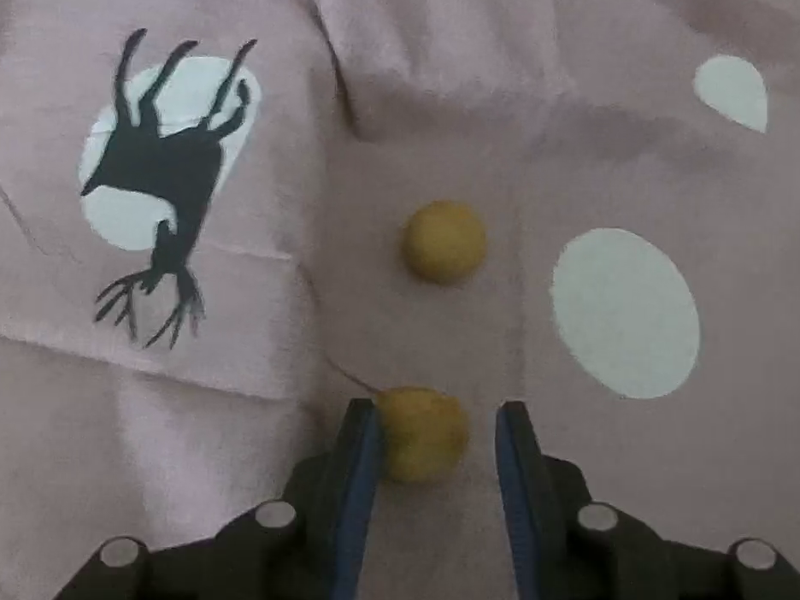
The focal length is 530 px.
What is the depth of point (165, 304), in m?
0.130
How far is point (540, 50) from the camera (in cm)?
18.6
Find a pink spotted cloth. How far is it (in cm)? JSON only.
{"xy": [737, 40], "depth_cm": 24.5}
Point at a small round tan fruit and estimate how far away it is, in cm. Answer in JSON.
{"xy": [424, 422], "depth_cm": 12.6}
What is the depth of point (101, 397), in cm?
12.0
